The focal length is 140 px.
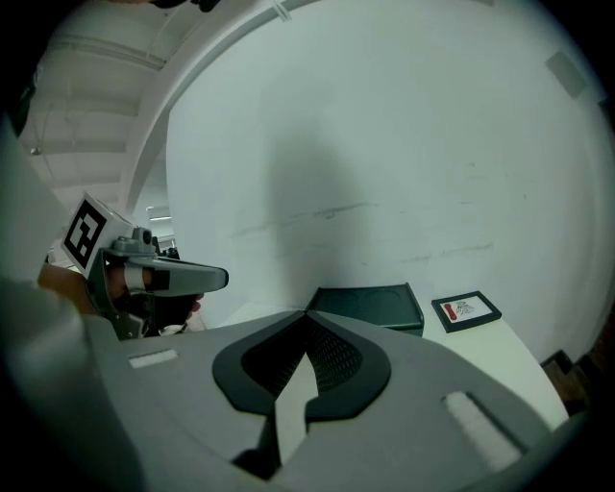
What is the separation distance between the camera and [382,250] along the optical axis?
1.093 feet

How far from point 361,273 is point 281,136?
447 mm

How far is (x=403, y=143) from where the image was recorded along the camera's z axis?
26.2 centimetres

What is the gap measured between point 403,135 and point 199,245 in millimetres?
890

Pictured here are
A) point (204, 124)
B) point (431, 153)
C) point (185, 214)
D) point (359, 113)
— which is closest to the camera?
point (431, 153)

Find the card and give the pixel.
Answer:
(466, 310)

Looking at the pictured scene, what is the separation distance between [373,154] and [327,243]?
0.824 feet

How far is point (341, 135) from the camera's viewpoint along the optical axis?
30.9 centimetres

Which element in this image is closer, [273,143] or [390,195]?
[390,195]

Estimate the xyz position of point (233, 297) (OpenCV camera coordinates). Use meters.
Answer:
(-0.345, 0.247, 0.598)

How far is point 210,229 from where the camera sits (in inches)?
22.06

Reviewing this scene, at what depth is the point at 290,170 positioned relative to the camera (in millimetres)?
377

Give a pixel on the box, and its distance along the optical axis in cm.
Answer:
(371,307), 29.2 cm

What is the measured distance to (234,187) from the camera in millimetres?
463

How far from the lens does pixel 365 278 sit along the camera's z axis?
362mm

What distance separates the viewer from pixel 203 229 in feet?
1.921

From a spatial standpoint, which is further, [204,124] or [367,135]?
[204,124]

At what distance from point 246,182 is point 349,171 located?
1.073 ft

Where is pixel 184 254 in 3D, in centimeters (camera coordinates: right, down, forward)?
(-74.7, 6.5, 72.1)
